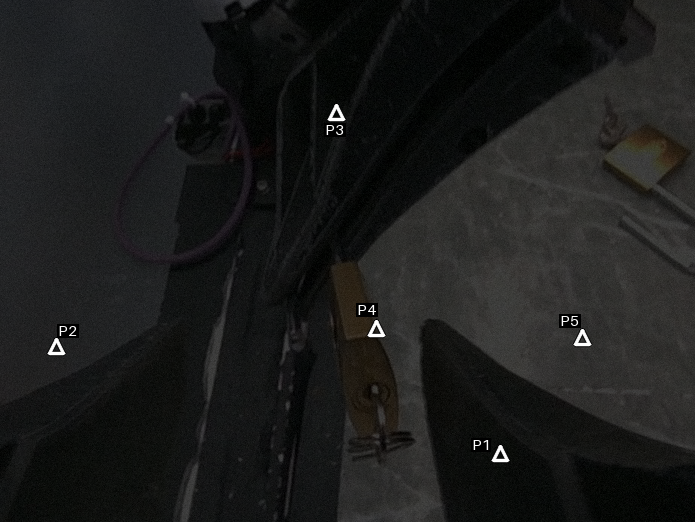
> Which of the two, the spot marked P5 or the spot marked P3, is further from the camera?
the spot marked P5
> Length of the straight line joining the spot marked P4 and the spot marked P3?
8.3 centimetres
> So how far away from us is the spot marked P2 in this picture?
47.3 centimetres
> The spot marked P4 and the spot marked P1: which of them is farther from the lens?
the spot marked P4
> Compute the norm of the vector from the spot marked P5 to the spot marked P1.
39.3 centimetres
